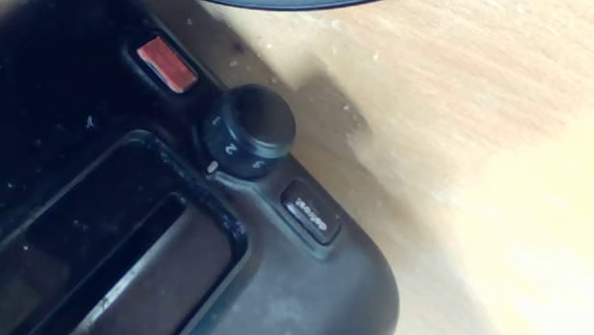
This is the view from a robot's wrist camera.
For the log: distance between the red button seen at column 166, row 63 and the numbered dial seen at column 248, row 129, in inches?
The distance is about 1.9 in.
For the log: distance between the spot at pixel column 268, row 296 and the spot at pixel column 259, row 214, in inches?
The distance is about 1.3 in.
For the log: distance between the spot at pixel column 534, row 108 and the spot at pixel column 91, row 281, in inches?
The distance is about 6.9 in.
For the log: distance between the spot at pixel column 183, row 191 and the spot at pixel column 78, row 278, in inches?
The distance is about 2.3 in.
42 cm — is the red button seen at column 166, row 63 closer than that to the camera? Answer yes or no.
yes
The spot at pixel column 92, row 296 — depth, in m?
That's 0.219 m.
